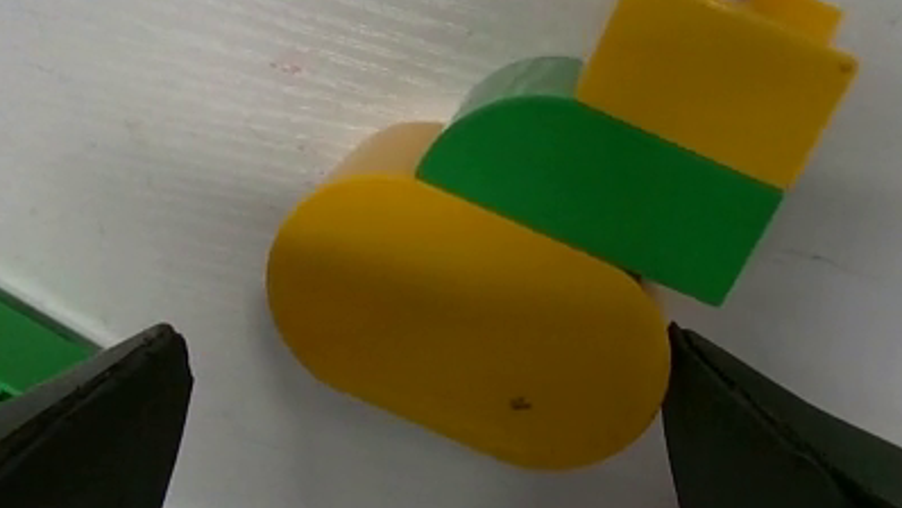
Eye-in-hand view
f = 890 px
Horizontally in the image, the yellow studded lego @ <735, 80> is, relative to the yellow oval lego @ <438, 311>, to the right.
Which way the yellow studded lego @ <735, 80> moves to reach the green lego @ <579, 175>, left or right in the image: left.
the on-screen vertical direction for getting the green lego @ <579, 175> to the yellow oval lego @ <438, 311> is down
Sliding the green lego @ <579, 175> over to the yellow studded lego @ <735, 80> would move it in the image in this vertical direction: up.
